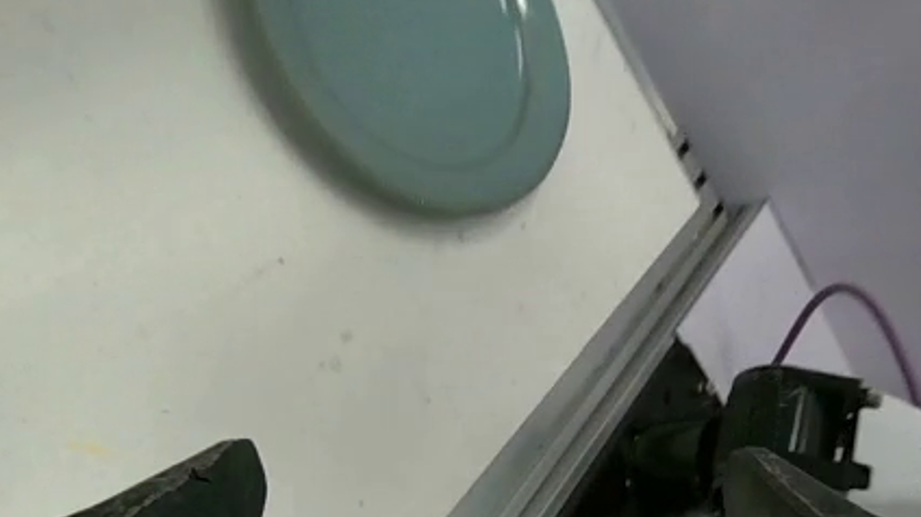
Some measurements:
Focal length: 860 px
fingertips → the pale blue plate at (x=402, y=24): 38 centimetres.
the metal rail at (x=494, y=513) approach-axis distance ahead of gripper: 15 centimetres.
